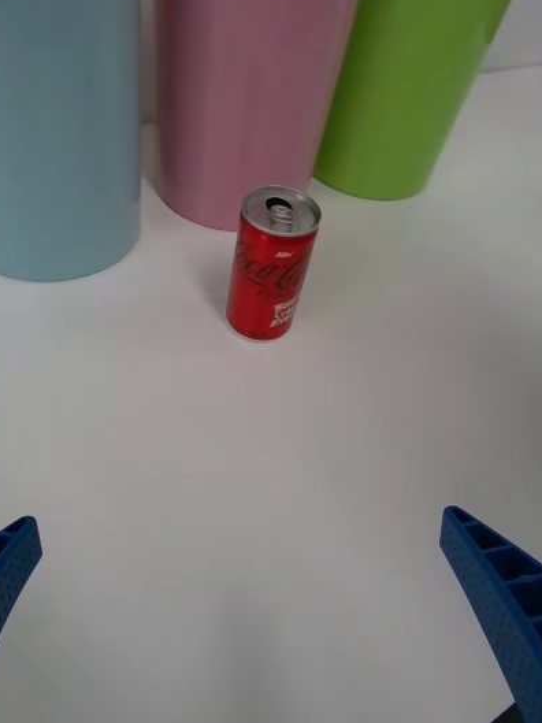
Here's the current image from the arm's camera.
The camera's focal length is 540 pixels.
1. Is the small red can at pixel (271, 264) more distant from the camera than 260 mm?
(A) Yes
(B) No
A
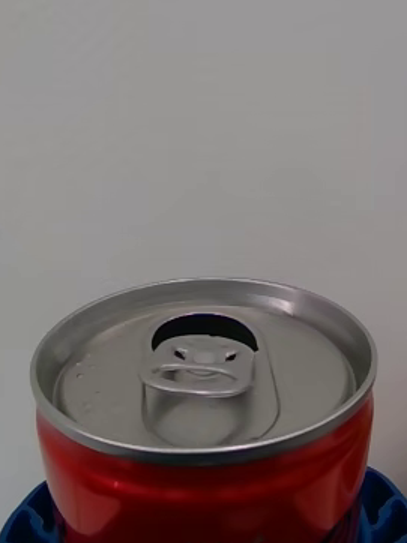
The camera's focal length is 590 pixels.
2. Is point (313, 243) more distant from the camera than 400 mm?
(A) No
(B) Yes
A
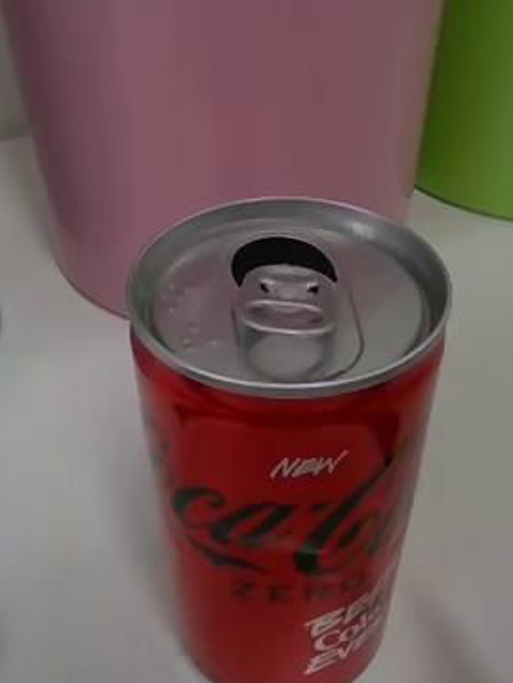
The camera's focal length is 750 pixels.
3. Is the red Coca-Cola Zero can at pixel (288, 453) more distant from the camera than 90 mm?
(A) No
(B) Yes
B
